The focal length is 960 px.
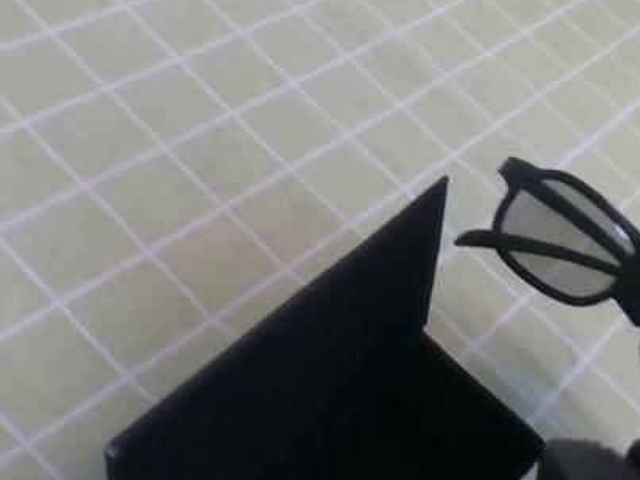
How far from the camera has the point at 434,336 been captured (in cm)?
42.4

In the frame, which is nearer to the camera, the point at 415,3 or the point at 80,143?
the point at 80,143

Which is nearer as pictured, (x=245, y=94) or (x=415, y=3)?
(x=245, y=94)

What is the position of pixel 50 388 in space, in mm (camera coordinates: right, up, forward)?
(-96, -53, 332)

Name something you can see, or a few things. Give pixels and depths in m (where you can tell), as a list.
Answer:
- case (302, 442): 0.327 m
- glasses (559, 240)

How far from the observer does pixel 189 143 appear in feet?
1.44

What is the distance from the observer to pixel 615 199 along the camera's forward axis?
1.773 feet

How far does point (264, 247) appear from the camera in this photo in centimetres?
41.7

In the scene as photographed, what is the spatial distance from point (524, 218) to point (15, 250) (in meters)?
0.20

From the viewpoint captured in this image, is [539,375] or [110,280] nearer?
[110,280]

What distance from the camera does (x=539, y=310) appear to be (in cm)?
46.1

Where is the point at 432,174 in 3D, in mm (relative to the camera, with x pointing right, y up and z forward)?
(57, 33, 494)

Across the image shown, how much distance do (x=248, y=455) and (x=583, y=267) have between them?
0.561 feet

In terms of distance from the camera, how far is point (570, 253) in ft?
1.30

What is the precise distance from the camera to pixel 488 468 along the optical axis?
37.9 cm

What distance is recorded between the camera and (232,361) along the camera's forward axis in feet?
0.85

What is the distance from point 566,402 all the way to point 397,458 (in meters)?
0.10

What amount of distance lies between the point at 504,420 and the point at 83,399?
17.2cm
